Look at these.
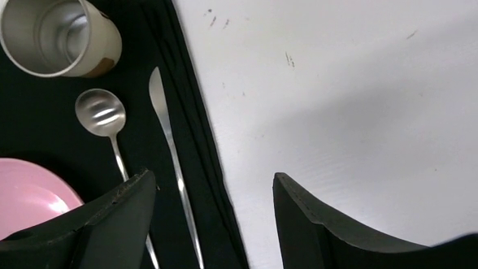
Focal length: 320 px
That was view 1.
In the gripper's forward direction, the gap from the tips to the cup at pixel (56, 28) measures 7.9 in.
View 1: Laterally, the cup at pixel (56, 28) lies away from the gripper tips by 6.4 in to the left.
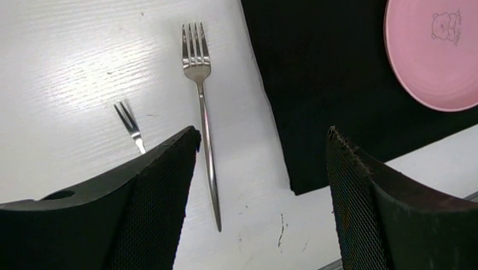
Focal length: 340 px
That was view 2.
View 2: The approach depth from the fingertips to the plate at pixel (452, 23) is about 9.7 in.
